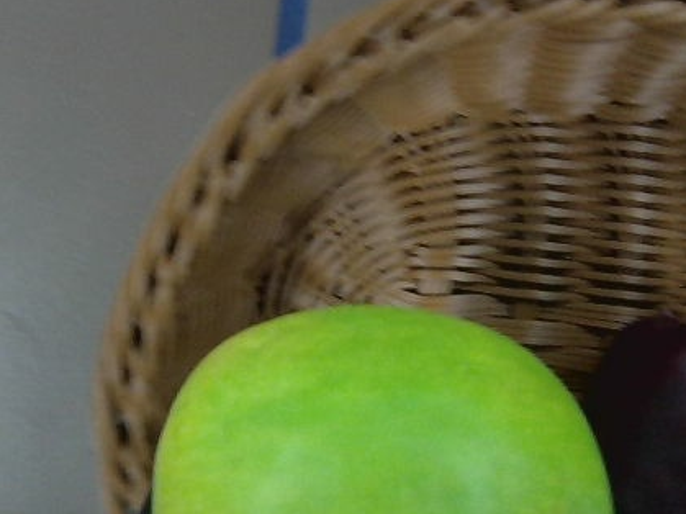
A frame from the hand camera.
Question: By how much, and which way, is the green apple off to the side of the gripper?
Answer: 0.3 centimeters left

Question: How should I move, left or right, to get my gripper in line with the wicker basket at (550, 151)?
Answer: Right

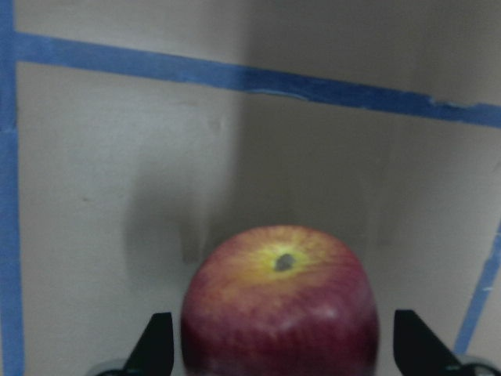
Question: By how much, and which way, is the red apple off to the side of the gripper?
Answer: 0.2 centimeters left

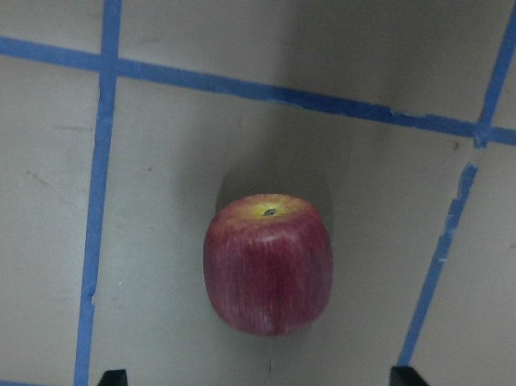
Question: By how much, and which way, is the red apple at (268, 258) off to the side of the gripper?
Answer: 1.1 centimeters right

